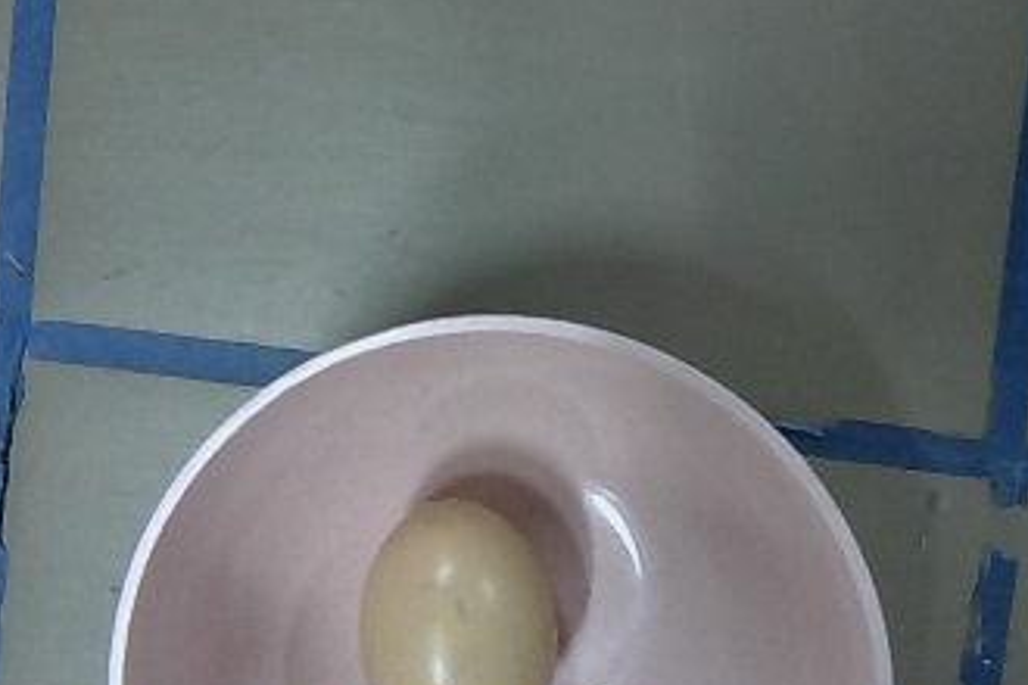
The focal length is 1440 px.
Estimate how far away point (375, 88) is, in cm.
33.2
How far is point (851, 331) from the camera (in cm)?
33.6
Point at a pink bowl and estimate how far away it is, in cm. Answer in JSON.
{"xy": [736, 515], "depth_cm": 31.1}
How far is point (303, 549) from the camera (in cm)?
32.0
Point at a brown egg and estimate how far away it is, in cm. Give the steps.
Position in the image: (462, 639)
Endpoints: (359, 636), (556, 636)
Apparent size = 556 - 359 = 197 px
Actual size ≈ 4.2 cm
Distance = focal length · actual size / apparent size = 1440 · 4.2 / 197 = 30.7 cm
